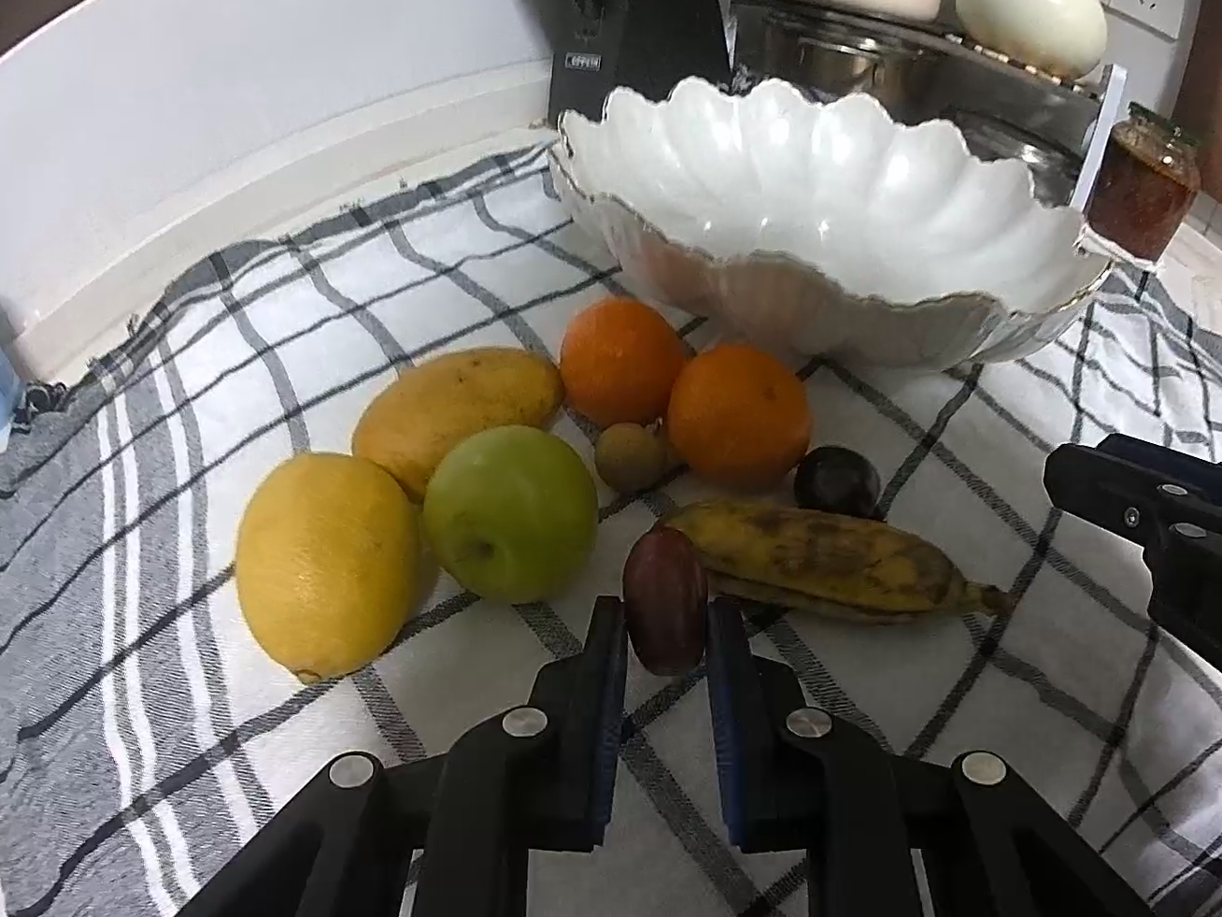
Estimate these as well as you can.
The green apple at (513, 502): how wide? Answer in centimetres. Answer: 4.7 cm
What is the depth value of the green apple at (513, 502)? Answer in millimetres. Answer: 141 mm
